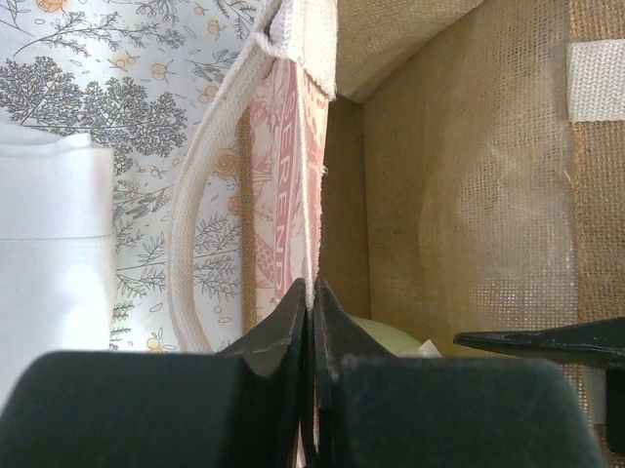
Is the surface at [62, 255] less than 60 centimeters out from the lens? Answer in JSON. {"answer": true}
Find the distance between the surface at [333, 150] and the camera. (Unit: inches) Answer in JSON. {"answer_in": 14.5}
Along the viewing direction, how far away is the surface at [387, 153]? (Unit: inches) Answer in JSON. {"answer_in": 13.7}
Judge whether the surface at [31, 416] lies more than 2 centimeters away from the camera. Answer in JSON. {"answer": true}
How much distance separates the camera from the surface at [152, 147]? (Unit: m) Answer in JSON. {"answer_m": 0.324}
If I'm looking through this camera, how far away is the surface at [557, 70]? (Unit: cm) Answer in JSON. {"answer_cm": 21.0}
